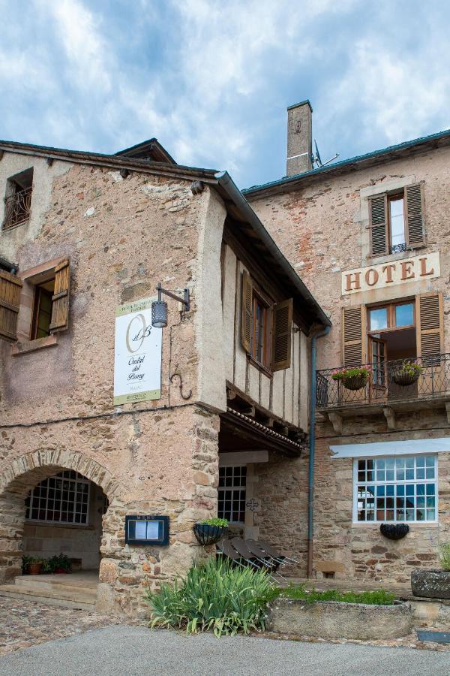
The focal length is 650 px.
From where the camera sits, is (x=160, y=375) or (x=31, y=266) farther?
(x=31, y=266)

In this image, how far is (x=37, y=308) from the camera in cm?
1040

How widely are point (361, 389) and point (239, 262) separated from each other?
344cm

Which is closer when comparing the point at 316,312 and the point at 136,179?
the point at 136,179

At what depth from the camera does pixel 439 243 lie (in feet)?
37.1

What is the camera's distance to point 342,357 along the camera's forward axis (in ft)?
38.5

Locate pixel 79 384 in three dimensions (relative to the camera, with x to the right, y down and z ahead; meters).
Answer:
(-2.00, 0.65, 8.97)

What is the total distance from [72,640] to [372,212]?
897 cm

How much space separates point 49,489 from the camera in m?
11.3

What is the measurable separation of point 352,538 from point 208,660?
566 centimetres

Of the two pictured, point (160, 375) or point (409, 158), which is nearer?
point (160, 375)

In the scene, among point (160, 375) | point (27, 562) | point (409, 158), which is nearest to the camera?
point (160, 375)

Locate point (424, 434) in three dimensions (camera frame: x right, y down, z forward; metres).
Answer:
(3.26, 1.57, 10.59)

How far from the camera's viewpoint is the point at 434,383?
1069cm

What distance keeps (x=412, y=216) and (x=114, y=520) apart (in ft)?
24.4

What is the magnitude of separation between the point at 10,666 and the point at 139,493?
2691 mm

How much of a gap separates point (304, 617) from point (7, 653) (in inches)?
111

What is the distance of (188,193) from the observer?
8.67m

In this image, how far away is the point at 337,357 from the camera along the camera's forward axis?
38.9ft

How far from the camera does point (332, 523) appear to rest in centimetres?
1097

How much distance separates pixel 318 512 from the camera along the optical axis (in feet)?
36.5

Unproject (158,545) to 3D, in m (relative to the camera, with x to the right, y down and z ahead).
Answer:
(-0.77, 2.40, 7.52)

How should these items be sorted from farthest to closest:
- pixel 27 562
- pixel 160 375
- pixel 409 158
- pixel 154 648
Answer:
pixel 409 158, pixel 27 562, pixel 160 375, pixel 154 648
